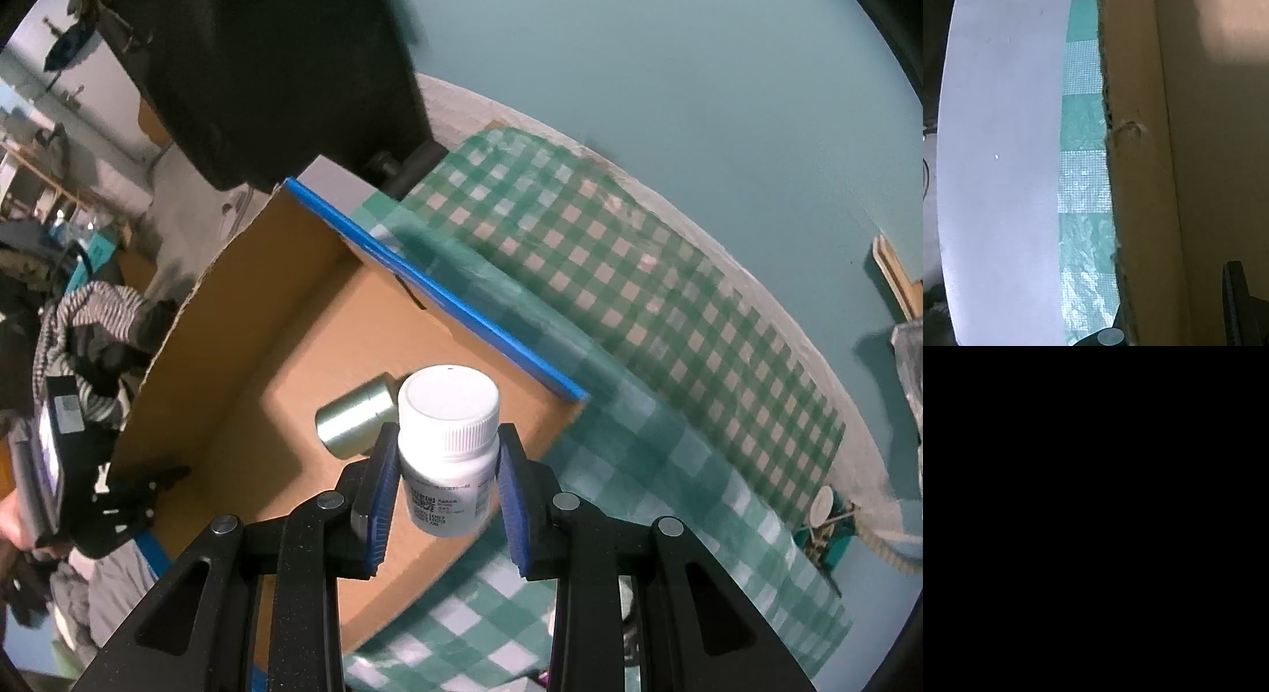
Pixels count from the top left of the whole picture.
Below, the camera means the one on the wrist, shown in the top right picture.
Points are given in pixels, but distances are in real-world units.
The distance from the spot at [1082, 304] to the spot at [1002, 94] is 0.117 m.
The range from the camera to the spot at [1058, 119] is 0.174 m.
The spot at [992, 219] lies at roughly 0.180 m from the camera.
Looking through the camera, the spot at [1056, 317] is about 0.165 m away.
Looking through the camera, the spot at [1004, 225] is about 0.177 m away.
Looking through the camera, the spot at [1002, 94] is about 0.185 m away.
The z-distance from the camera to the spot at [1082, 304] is 0.162 m.
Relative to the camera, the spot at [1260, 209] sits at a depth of 0.144 m.
